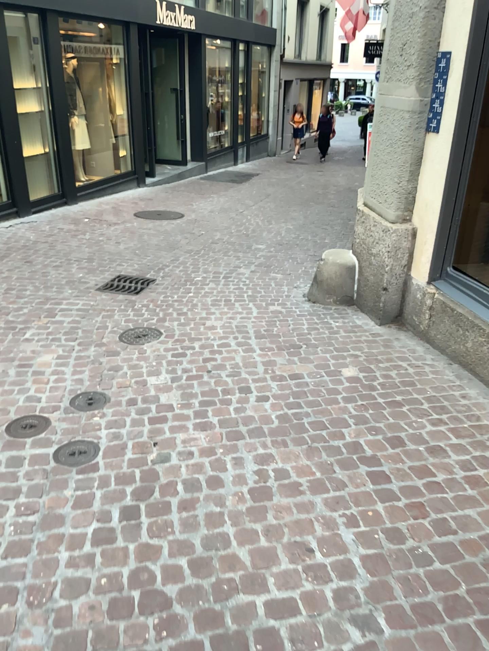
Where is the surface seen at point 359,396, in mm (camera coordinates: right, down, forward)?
(622, 422, 2938)

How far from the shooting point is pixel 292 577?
180 centimetres

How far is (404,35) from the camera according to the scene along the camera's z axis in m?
3.35

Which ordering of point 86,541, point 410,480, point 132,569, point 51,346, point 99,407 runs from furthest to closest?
point 51,346
point 99,407
point 410,480
point 86,541
point 132,569

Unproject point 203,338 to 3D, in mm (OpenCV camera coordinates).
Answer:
(-268, 134, 3686)

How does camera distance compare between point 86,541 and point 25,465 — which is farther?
point 25,465

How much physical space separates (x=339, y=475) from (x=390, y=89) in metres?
2.58

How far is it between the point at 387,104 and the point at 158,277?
2437mm

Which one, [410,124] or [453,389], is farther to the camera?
[410,124]

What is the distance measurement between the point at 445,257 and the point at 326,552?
2.20 m

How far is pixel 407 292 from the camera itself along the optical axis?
378cm

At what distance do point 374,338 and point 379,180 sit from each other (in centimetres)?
113

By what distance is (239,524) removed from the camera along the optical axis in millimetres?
2039

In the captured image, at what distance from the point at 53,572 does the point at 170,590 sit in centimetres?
41

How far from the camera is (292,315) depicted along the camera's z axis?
161 inches

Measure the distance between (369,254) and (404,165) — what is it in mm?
704

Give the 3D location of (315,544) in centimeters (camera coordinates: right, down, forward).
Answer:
(26, 80, 194)

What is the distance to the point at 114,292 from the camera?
458cm

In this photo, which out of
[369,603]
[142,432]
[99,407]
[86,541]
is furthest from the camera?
[99,407]

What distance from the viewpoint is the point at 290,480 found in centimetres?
228

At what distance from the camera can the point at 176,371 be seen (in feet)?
10.6

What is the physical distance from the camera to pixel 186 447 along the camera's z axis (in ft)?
8.22

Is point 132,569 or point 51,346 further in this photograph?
point 51,346
